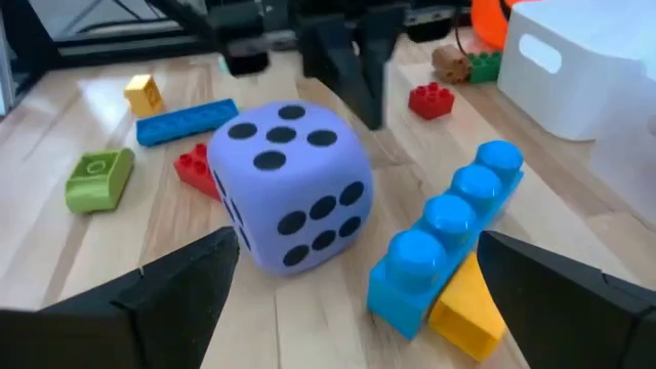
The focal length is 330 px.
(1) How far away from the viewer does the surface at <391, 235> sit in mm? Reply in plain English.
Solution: Close to 234 millimeters.
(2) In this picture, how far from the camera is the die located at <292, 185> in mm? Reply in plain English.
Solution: Looks like 158 millimeters.
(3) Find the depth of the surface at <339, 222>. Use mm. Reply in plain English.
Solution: 197 millimeters or so.
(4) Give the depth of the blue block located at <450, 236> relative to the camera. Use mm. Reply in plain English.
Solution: Close to 170 millimeters.
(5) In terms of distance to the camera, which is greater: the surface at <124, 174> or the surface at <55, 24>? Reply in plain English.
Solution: The surface at <55, 24> is the more distant one.
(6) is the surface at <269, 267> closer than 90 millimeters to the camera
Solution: No
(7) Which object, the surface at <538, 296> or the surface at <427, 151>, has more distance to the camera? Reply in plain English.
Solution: Looks like the surface at <427, 151>.
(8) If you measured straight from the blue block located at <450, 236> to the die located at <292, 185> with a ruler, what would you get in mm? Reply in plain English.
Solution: Somewhere around 84 millimeters.
